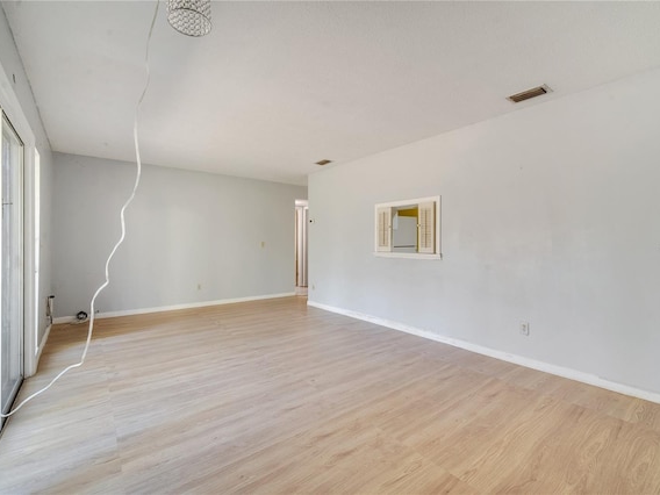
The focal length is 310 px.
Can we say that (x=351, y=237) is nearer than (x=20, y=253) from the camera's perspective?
No

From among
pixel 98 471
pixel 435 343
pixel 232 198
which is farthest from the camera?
pixel 232 198

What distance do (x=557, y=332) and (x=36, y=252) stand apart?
5078mm

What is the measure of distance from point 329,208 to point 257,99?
290 centimetres

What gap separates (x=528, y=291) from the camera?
3.12 m

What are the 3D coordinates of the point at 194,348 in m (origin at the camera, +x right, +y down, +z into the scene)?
(-1.55, 1.15, 3.58)

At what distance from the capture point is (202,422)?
82.3 inches

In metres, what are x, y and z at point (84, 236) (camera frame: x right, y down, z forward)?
(-3.84, -0.17, 4.88)

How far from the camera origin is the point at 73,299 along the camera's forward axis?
481 cm

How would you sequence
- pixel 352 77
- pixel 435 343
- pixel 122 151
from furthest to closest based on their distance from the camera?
pixel 122 151, pixel 435 343, pixel 352 77

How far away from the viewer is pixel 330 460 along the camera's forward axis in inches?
68.1

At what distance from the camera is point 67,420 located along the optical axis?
2103 millimetres

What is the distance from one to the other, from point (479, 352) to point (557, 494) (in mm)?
2037

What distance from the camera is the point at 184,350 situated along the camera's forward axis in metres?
3.49

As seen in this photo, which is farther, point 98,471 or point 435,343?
point 435,343

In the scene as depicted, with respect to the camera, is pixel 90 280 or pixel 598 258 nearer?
pixel 598 258

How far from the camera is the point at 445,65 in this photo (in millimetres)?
2376

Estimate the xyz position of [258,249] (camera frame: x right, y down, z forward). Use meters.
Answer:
(-1.52, 0.04, 6.67)

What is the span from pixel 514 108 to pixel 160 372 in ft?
13.9

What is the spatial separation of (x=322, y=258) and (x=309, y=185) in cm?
149

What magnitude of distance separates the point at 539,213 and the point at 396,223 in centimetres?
192

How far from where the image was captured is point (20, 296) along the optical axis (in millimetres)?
2624

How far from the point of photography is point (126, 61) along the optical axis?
2.33m
